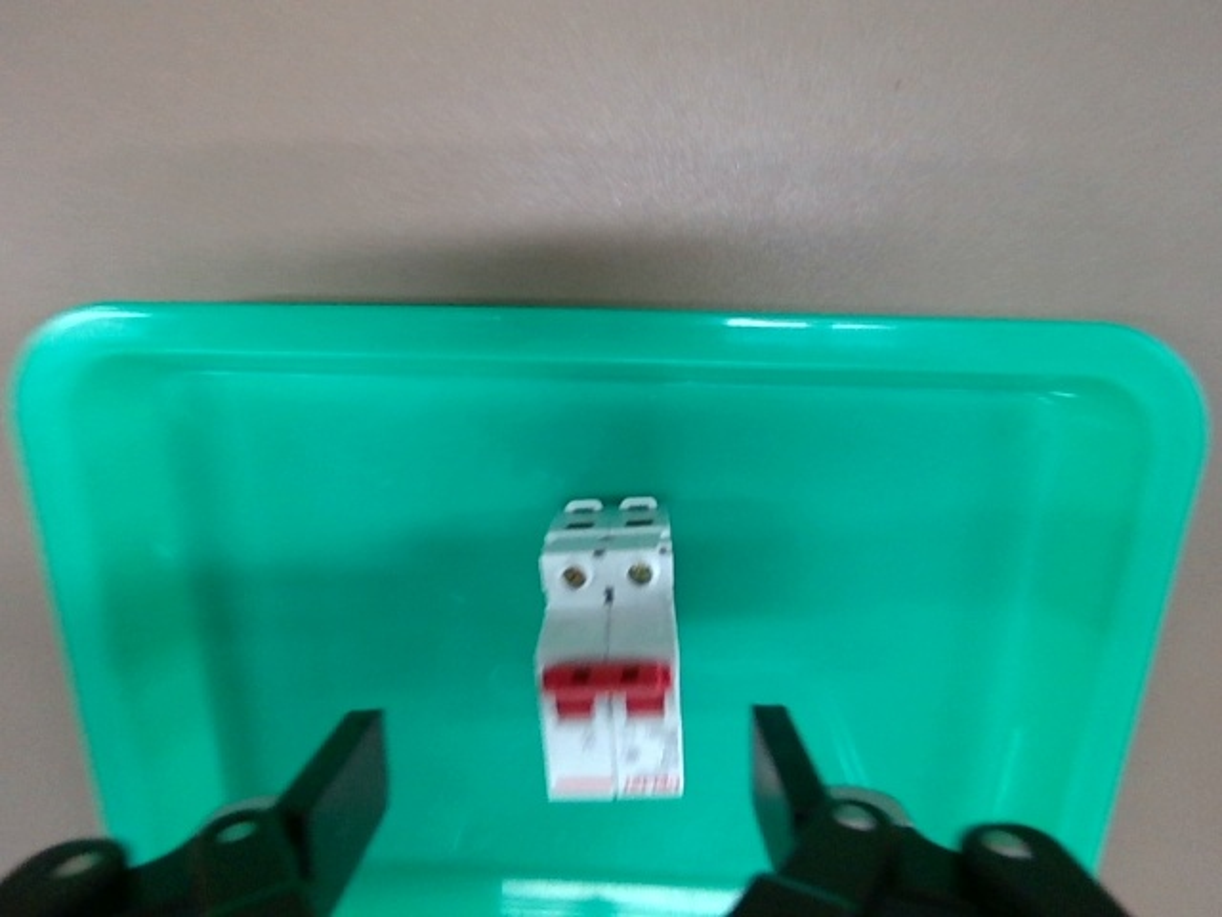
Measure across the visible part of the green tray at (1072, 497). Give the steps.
Actual span: about 32.9 cm
Opposite edges: (56, 610), (1163, 610)
Apparent span = 1163 - 56 = 1107 px
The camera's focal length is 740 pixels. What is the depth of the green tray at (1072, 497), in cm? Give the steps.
Depth = focal length * actual span / apparent span = 740 * 32.9 / 1107 = 22.0 cm
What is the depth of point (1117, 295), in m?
0.214
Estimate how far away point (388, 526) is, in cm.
24.3
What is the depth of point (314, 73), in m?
0.204
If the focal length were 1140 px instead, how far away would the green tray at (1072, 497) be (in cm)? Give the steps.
Depth = focal length * actual span / apparent span = 1140 * 32.9 / 1107 = 33.9 cm
